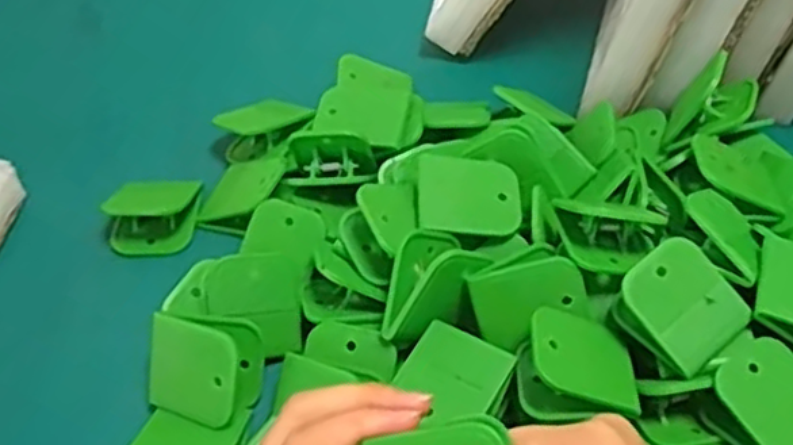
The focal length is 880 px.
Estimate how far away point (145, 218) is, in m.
0.50
